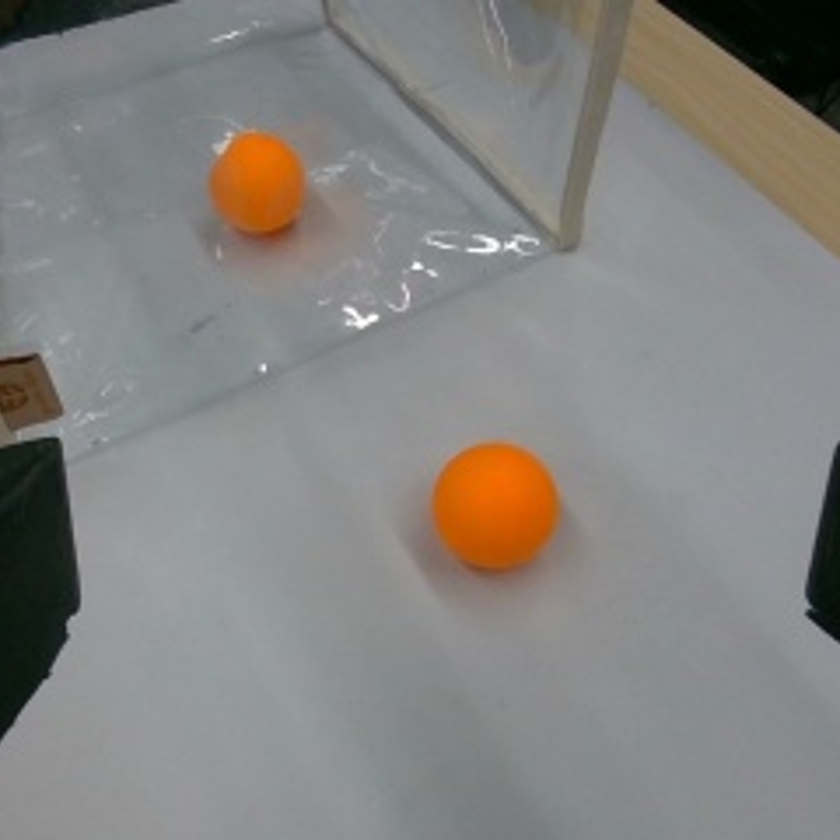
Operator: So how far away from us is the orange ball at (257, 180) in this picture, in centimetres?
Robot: Maybe 30.5 cm.
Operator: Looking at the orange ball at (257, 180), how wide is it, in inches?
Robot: I'd say 1.5 in.
